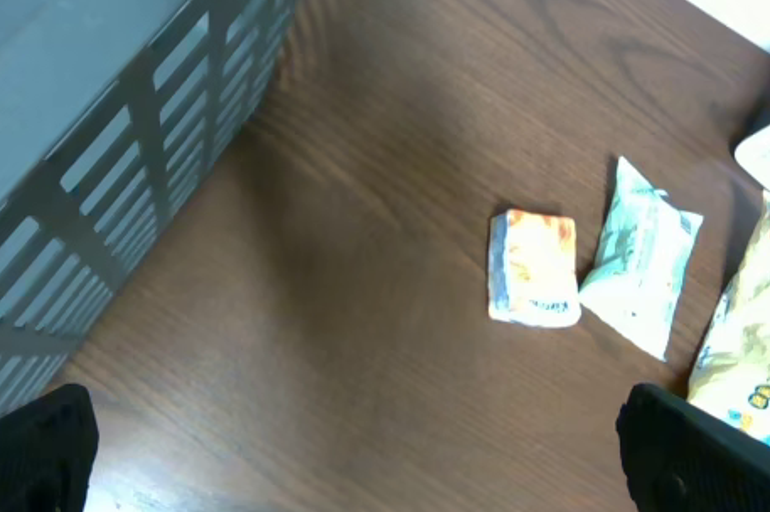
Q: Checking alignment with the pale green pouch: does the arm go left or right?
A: right
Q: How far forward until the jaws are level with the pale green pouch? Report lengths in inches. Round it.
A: 9 inches
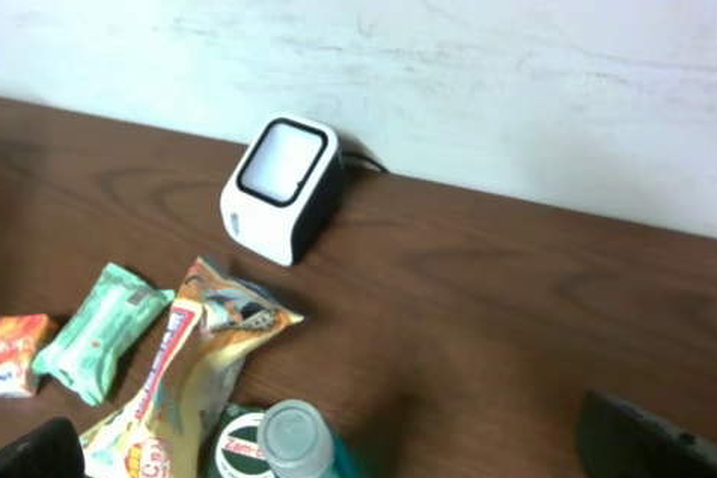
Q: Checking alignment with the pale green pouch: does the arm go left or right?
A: left
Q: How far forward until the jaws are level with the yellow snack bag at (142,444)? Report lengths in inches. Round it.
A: 7 inches
